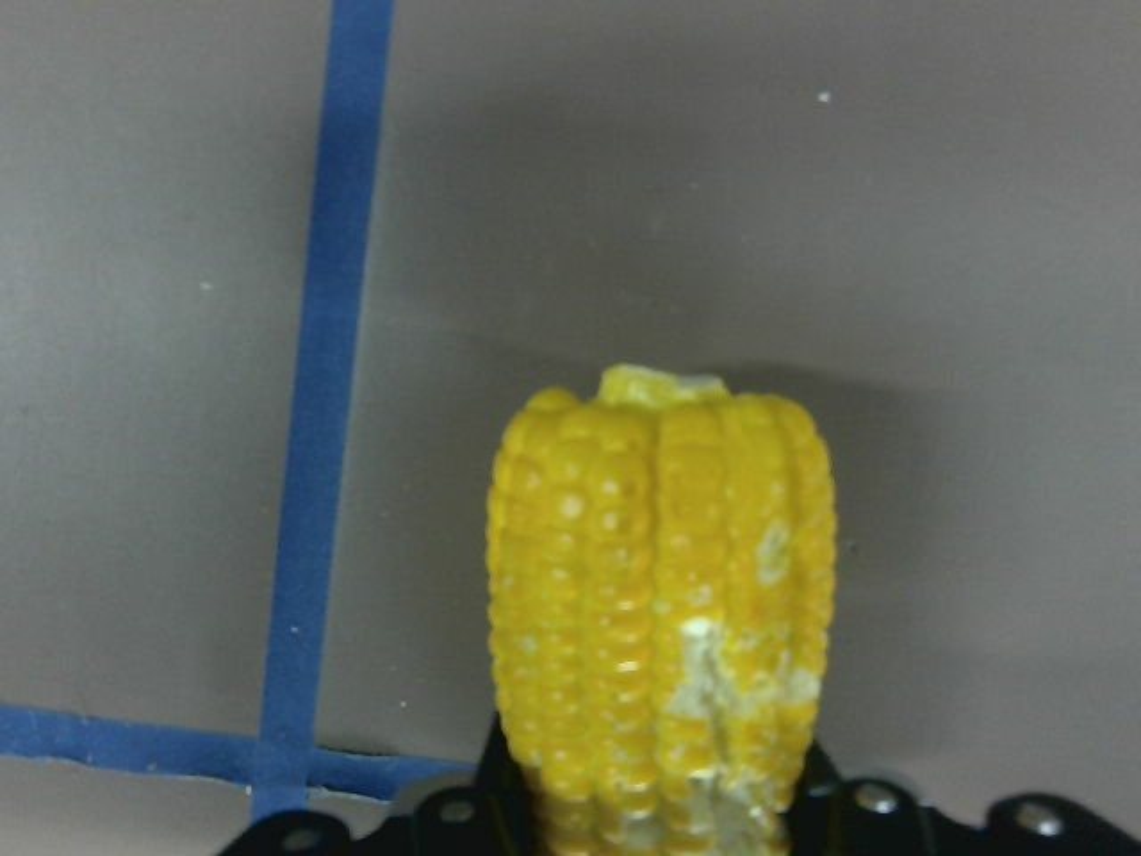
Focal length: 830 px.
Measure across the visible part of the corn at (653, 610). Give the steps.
Actual size ≈ 4.9 cm
Edge pixels: (489, 610), (831, 610)
Size in the image = 831 − 489 = 342 px
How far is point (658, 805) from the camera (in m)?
0.11
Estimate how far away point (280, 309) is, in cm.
14.5
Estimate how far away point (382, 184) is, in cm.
14.3
